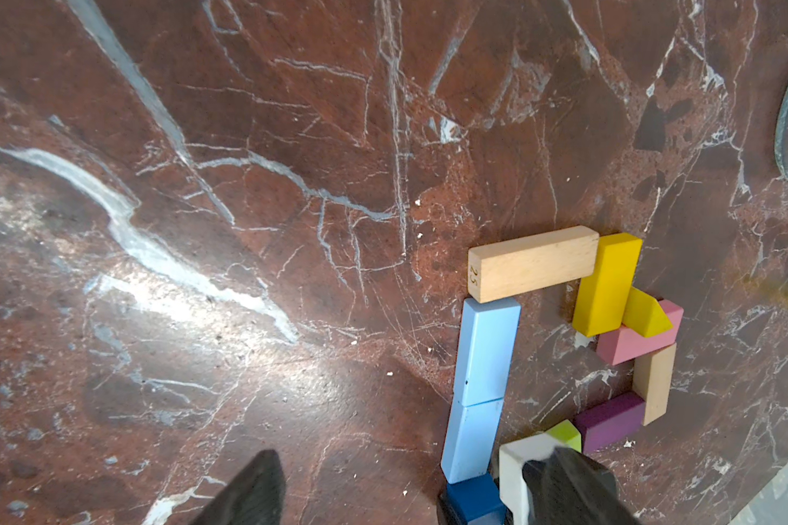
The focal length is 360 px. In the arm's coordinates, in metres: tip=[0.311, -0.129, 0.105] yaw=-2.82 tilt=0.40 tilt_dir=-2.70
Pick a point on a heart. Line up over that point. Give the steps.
Heart: pixel (532, 261)
Going straight down, the gripper lands at: (339, 294)
Error right in the image: about 0.101 m
Error up in the image: about 0.004 m
Image right, in the arm's axes = (cos(yaw), sin(yaw)) = (cos(-2.82), sin(-2.82)) = (-0.949, -0.316)
Image up, in the arm's axes = (-sin(yaw), cos(yaw)) = (0.316, -0.949)
Move = error right * image right + error up * image up = 0.101 * (-0.949, -0.316) + 0.004 * (0.316, -0.949) = (-0.095, -0.036) m
New position = tip + move = (0.311, -0.129) + (-0.095, -0.036) = (0.216, -0.165) m
Length of the move = sqrt((-0.095)^2 + (-0.036)^2) = 0.102 m
Lined up already (within 0.02 m)? 0.102 >= 0.02, so no
